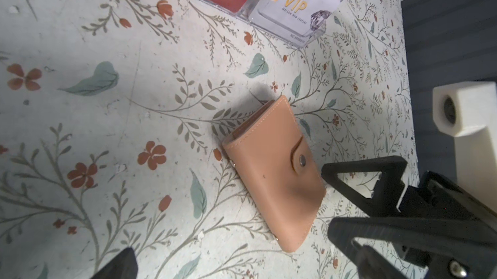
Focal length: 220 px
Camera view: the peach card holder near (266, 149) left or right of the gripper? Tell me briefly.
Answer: Right, that's it.
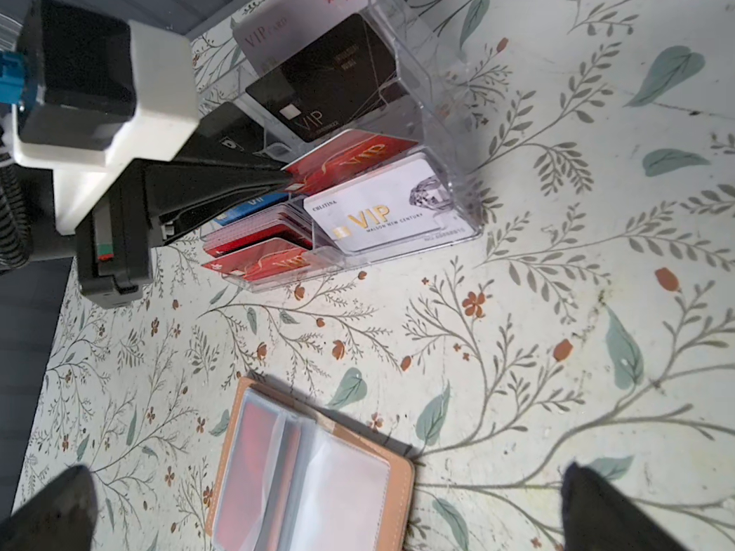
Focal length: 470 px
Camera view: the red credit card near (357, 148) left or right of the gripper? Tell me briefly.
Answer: Right, that's it.
